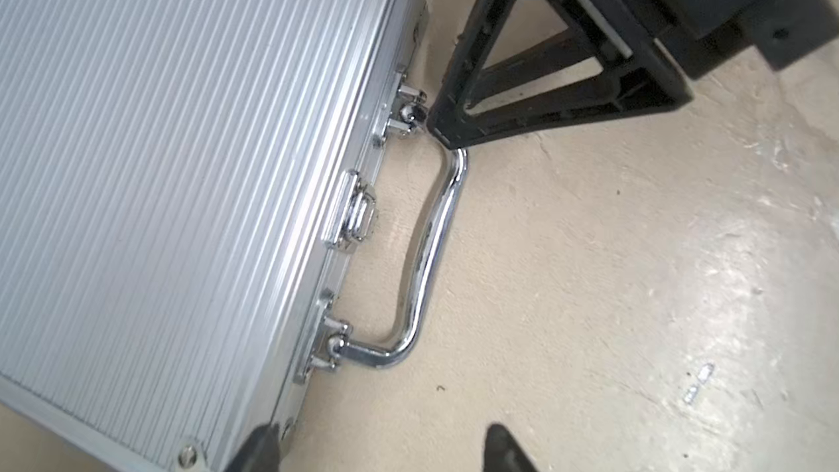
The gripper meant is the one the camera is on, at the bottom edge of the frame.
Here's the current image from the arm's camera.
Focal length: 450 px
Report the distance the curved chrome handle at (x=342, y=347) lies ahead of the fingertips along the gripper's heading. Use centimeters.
About 7.6 cm along the axis.
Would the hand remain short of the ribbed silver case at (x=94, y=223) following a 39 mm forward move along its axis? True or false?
true
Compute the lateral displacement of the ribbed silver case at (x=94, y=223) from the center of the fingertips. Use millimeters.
That's 108 mm to the left.
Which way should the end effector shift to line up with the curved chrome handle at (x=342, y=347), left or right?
Hmm, left.
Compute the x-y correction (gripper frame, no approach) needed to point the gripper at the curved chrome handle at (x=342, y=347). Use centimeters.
Move the gripper 1.7 cm to the left and 5.0 cm down.
